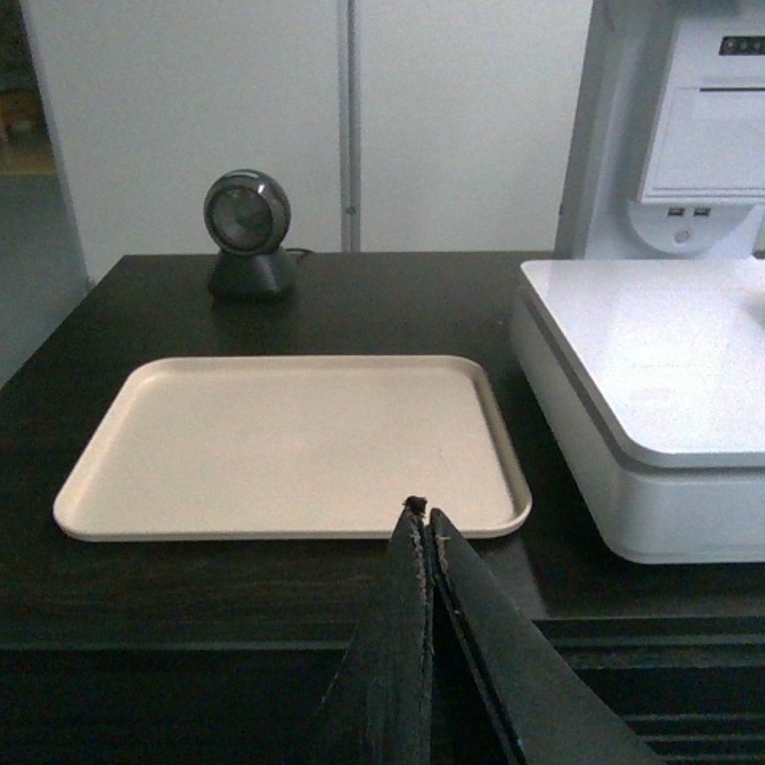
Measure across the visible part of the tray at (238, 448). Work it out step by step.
True size ≈ 30.5 cm
Edge pixels: (86, 450), (511, 445)
Apparent size = √((511 − 86)² + (450 − 445)²) = 425 px
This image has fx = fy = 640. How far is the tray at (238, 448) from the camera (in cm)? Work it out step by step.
Distance from the camera = focal length × true size ÷ apparent size = 640 × 30.5 ÷ 425 = 45.9 cm
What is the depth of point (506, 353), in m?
0.599
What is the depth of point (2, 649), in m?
0.346
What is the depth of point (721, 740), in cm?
38.5
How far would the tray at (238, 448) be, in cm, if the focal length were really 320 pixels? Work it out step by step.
Distance from the camera = focal length × true size ÷ apparent size = 320 × 30.5 ÷ 425 = 23.0 cm
